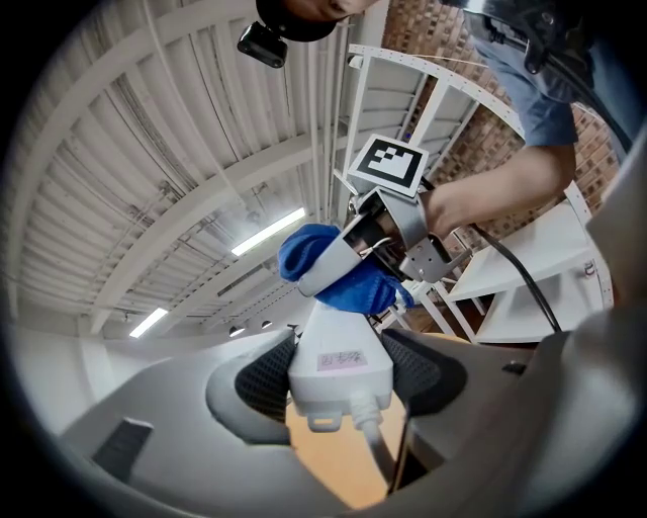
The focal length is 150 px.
Query: Point (296, 304) is further than point (472, 273) by how much?
Result: 3.53 metres
Query: Would you say point (195, 316) sits under 2 metres away from the camera? (yes/no)
Result: No
Query: Quick sanity check: point (430, 198) more than 0.3 metres out from the camera? (yes/no)
Result: No
Query: Which is farther from the spot the photo was taken from, point (294, 181) or point (305, 117)?
Result: Point (294, 181)
Query: Can you estimate how far point (239, 248) is from point (430, 198)?
Result: 2.18 metres
Query: what depth is point (239, 248) at
Result: 1.85 metres
